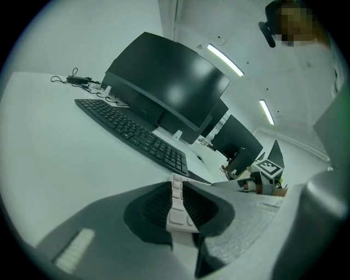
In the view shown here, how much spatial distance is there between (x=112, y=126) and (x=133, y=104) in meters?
0.26

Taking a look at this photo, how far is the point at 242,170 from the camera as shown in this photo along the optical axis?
0.61 m

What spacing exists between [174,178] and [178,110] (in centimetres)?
25.5

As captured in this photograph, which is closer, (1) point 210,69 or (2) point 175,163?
(2) point 175,163

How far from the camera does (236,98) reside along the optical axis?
2430mm

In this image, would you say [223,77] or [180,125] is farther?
[180,125]

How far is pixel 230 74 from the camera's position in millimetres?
1923

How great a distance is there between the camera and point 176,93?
30.2 centimetres

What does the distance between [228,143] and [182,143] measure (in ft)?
1.76

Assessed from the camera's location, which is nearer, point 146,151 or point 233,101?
point 146,151

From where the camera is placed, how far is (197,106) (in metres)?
0.32

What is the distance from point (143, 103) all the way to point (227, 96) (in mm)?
3223

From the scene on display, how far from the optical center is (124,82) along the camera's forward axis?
0.28m

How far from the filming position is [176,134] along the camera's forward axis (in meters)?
0.50

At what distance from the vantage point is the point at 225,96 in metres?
2.48

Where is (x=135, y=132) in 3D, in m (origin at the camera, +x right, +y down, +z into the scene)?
(-0.110, -0.020, 0.217)

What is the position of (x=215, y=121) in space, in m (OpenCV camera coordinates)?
(0.354, -0.158, 0.677)
